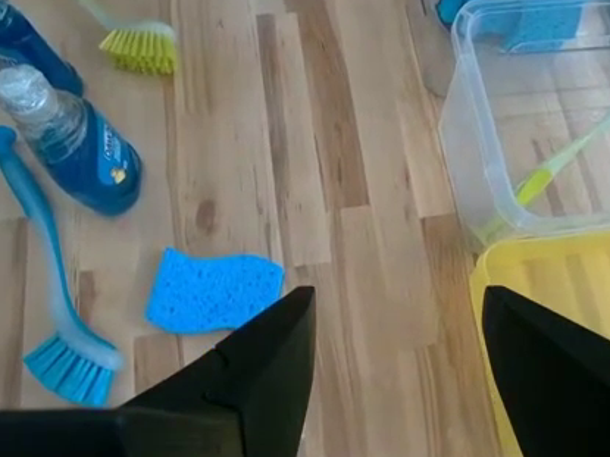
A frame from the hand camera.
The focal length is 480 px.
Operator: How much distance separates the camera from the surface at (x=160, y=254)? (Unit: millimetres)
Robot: Around 445 millimetres
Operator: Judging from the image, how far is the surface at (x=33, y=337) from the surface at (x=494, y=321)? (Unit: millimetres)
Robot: Around 431 millimetres
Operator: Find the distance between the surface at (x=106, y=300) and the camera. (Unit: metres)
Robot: Around 0.434 metres
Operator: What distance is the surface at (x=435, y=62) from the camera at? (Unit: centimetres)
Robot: Around 49.8 centimetres
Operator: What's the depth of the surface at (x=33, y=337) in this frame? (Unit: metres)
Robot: Around 0.427 metres
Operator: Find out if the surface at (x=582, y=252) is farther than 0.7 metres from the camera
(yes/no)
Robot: No
